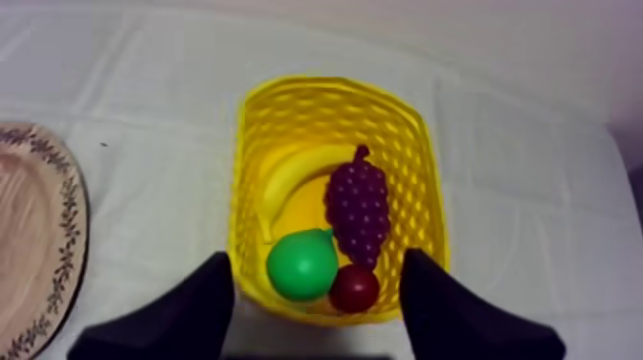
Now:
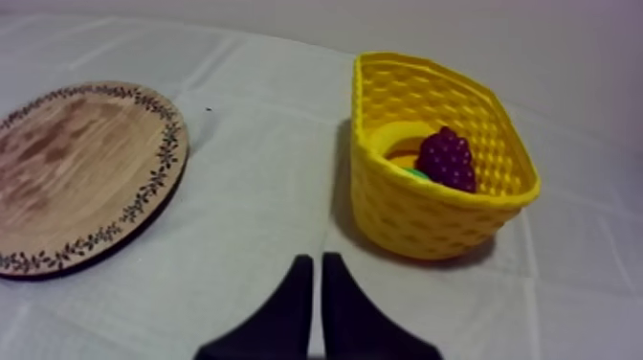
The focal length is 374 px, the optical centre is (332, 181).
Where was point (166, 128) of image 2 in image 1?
[64, 187]
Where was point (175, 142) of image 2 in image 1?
[74, 206]
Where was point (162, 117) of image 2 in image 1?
[58, 170]
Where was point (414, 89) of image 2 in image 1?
[325, 105]
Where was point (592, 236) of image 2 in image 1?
[526, 250]
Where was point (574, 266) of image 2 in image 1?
[495, 294]
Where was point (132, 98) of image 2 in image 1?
[28, 143]
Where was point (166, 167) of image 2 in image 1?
[71, 242]
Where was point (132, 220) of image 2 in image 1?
[56, 312]
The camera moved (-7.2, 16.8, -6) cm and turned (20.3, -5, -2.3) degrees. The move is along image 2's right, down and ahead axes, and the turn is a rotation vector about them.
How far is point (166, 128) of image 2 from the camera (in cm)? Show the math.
Same point in image 1: (64, 187)
Lens distortion: too large to triangulate
Depth ≈ 37.9 cm
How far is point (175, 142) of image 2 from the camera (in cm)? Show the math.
Same point in image 1: (74, 206)
Lens distortion: too large to triangulate
Depth ≈ 36.6 cm
